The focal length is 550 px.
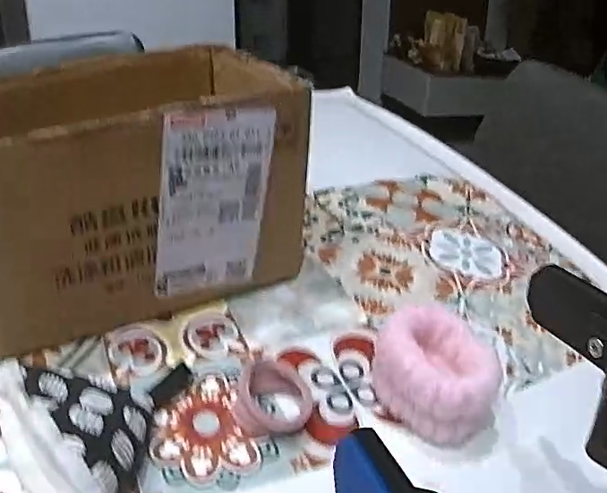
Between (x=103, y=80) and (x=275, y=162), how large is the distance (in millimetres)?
162

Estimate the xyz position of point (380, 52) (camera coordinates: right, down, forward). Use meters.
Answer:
(0.439, -0.990, 2.719)

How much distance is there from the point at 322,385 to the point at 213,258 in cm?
11.0

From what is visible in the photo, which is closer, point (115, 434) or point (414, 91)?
point (115, 434)

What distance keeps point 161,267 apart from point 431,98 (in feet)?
7.538

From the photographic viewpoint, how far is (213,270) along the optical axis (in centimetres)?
36.9

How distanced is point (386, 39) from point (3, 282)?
8.759 feet

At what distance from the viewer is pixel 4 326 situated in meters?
0.299

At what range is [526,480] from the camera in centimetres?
28.6

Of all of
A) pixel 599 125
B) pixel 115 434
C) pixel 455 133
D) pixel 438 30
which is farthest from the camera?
pixel 455 133

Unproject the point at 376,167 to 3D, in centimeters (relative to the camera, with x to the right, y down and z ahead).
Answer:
(8.4, -8.7, 61.1)

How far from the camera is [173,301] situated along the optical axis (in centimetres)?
36.4

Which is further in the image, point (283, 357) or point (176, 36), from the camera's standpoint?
point (176, 36)

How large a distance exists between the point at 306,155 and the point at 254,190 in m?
0.043

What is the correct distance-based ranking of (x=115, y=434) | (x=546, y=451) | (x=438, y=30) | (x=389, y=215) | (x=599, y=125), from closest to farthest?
(x=115, y=434) → (x=546, y=451) → (x=389, y=215) → (x=599, y=125) → (x=438, y=30)

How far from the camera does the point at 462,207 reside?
55.4 cm

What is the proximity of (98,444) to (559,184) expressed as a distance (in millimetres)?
575

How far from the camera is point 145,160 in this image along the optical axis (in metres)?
0.299

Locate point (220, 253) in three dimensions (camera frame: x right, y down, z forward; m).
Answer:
(-0.055, 0.005, 0.364)

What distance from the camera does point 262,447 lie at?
289mm

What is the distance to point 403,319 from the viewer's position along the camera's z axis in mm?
316

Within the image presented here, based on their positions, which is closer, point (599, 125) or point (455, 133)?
point (599, 125)

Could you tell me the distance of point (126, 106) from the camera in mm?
419
